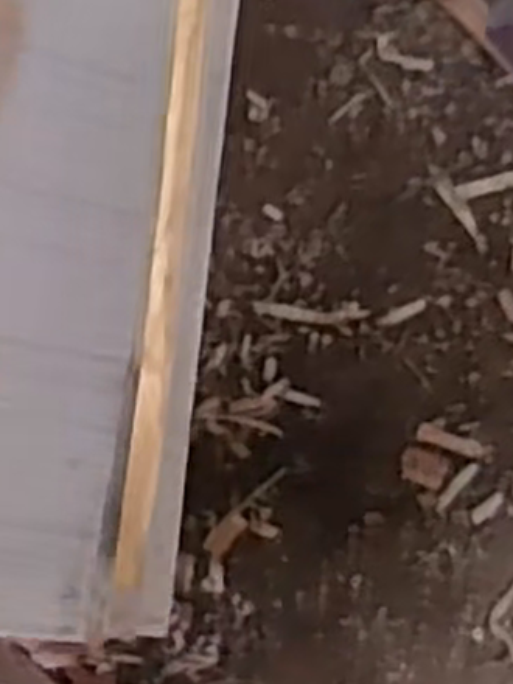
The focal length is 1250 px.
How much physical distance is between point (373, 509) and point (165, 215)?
369mm

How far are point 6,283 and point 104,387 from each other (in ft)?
0.18

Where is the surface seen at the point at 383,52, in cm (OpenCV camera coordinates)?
(9.1, -20.9, 95.2)

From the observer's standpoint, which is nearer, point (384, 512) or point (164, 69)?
point (164, 69)

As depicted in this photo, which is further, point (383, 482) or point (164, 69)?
point (383, 482)

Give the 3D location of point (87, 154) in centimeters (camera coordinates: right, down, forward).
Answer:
(-6.7, -7.3, 49.9)

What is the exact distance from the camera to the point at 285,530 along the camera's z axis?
0.86m

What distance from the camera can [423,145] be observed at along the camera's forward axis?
930mm

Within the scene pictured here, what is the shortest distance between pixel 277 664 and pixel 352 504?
0.398 feet

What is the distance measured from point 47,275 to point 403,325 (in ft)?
1.49

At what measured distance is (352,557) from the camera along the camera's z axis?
0.85 m

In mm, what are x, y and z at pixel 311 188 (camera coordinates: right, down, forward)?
(39, -108, 923)

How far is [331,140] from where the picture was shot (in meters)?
0.93

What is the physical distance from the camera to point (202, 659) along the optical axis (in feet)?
2.75

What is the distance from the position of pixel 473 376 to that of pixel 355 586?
16.8 cm

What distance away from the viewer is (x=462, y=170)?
3.034 feet

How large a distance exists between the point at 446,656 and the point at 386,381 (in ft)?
0.64

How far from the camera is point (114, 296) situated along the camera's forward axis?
0.49 m

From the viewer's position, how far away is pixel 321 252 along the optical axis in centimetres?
91.0

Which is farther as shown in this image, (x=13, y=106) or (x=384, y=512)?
(x=384, y=512)

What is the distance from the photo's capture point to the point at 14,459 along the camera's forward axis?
470 mm
